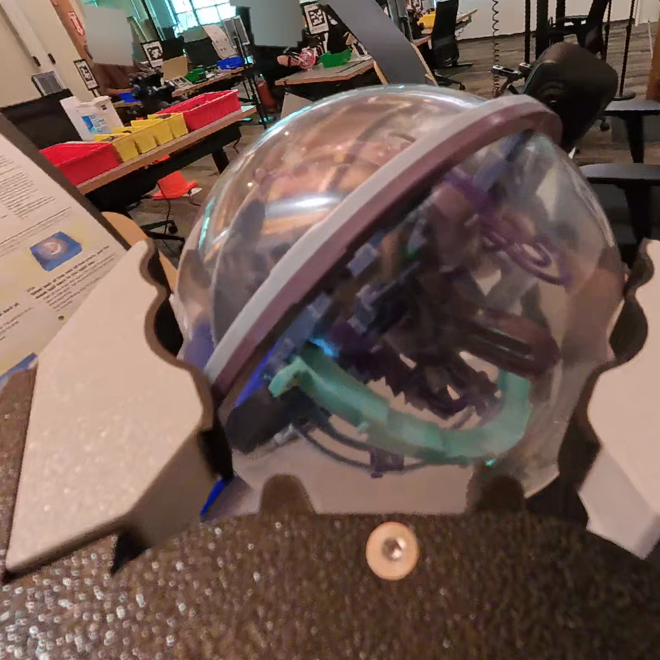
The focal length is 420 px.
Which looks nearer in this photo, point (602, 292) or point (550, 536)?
point (550, 536)

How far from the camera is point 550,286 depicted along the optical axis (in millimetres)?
111

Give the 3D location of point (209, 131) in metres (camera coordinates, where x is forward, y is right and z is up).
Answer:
(2.200, -0.631, 1.074)

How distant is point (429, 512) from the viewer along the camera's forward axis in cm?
12.9

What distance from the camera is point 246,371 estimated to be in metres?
0.102

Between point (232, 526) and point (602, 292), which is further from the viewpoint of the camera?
point (602, 292)

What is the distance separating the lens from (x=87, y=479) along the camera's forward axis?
72 mm

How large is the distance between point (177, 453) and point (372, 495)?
7.1 cm

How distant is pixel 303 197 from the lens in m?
0.112

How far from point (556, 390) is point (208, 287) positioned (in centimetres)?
10.5

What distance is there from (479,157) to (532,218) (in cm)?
2.5

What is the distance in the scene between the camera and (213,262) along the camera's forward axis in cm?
12.5

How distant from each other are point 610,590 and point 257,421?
0.086 m

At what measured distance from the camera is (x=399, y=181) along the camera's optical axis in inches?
3.53

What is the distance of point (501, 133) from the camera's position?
0.097 meters

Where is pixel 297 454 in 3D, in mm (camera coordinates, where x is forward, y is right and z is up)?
(124, -8, -32)

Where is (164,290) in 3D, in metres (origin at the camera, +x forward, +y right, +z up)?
(0.106, -0.038, 0.011)

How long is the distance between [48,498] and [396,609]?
0.051 meters

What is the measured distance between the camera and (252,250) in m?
0.116

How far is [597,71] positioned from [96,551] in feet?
0.856
